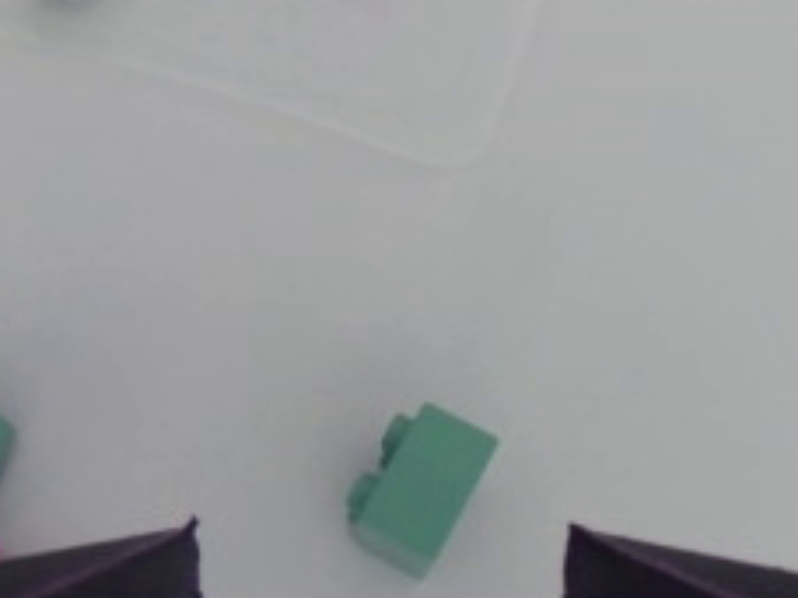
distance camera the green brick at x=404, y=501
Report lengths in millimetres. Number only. 167
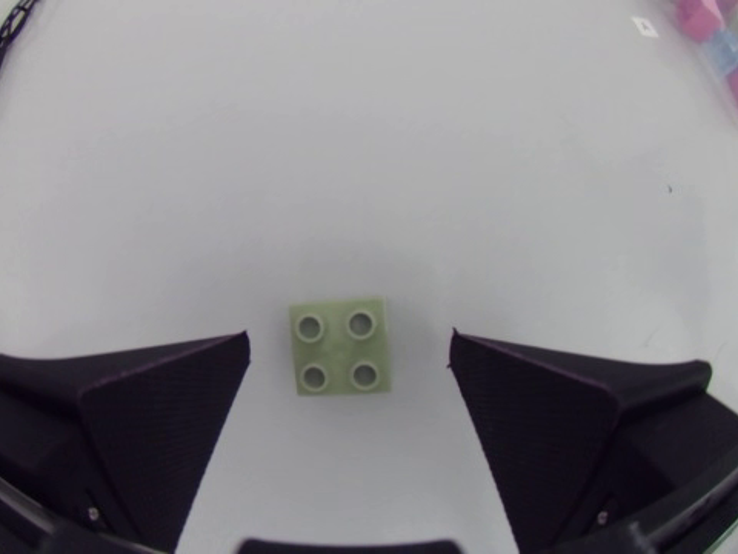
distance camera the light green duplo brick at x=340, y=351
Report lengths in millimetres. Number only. 104
